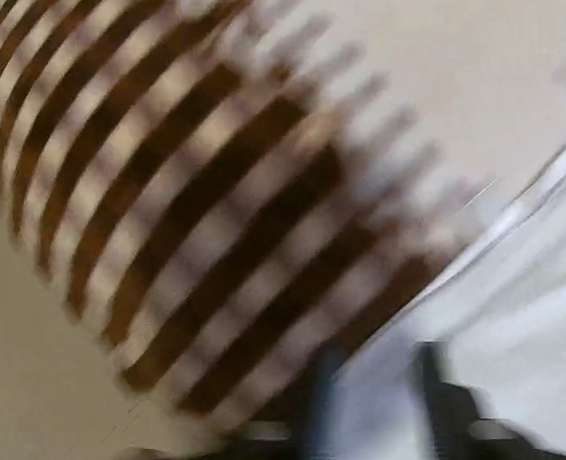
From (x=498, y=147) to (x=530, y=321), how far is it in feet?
0.306

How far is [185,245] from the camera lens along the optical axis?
174 mm

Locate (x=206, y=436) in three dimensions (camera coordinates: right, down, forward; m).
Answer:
(-0.046, 0.109, 0.196)

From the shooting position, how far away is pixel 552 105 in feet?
0.628

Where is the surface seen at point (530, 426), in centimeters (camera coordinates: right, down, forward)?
(13.0, 10.9, 17.1)

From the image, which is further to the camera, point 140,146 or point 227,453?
point 140,146

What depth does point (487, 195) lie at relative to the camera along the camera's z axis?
18.0cm

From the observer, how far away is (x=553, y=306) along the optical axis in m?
0.175

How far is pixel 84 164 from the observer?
17.3cm

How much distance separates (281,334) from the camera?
0.570 ft

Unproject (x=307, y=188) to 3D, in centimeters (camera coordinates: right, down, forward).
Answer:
(1.0, -1.8, 17.4)

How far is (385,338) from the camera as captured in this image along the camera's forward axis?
0.169 m

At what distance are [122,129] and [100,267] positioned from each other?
0.066 metres

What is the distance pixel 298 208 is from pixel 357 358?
7.1 cm

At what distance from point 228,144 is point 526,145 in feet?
0.510

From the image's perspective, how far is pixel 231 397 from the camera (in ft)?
0.592

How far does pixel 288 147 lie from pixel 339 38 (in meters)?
0.061

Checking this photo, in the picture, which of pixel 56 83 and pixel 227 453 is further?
pixel 56 83

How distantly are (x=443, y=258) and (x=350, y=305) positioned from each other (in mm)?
49

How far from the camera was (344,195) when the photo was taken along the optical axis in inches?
6.87

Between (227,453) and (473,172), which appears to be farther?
(473,172)
